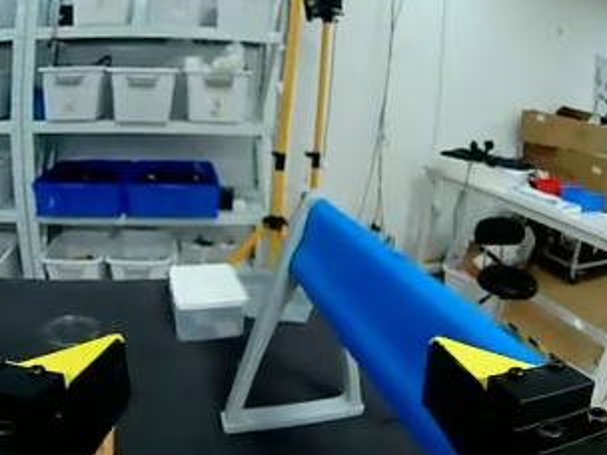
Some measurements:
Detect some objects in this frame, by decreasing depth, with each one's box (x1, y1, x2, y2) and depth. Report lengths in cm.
1. white plastic box: [108, 229, 176, 281], 207.1 cm
2. white storage bin: [42, 229, 114, 281], 199.8 cm
3. blue storage bin: [126, 160, 220, 220], 176.2 cm
4. white storage bin: [186, 70, 252, 124], 174.3 cm
5. blue storage bin: [32, 160, 132, 218], 165.6 cm
6. white storage bin: [110, 68, 178, 124], 163.3 cm
7. white storage bin: [40, 66, 108, 122], 158.2 cm
8. white storage bin: [168, 263, 248, 341], 57.6 cm

